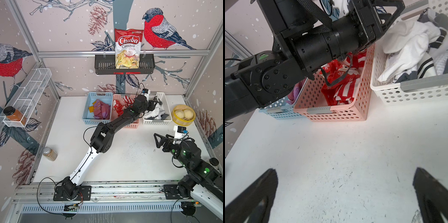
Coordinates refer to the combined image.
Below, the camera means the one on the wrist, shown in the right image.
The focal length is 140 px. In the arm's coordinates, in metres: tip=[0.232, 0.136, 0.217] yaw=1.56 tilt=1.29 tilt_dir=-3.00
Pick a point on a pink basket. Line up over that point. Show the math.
Pink basket: at (338, 115)
Spot straight below the gripper: (406, 218)
Error right in the picture ~ -0.109 m
Error up in the picture ~ 0.200 m
Picture right, in the arm's axes = (cos(yaw), sin(yaw)) = (cos(1.56), sin(1.56)) = (0.011, 1.000)
Picture up, in the arm's axes = (-sin(yaw), cos(yaw)) = (-1.000, 0.011)
Move = error right * picture right + error up * picture up = -0.109 * (0.011, 1.000) + 0.200 * (-1.000, 0.011) = (-0.201, -0.107) m
New position = tip + move = (0.232, 0.136) + (-0.201, -0.107) = (0.031, 0.029) m
Distance to move = sqrt((-0.201)**2 + (-0.107)**2) = 0.228 m
Lined up to begin with (within 0.02 m)? 0.228 >= 0.02, so no
